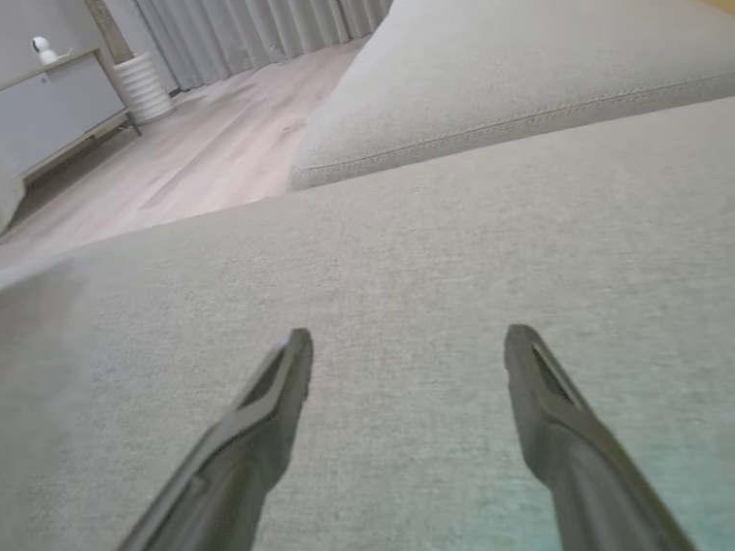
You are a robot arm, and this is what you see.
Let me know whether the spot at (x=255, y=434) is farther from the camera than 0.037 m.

yes

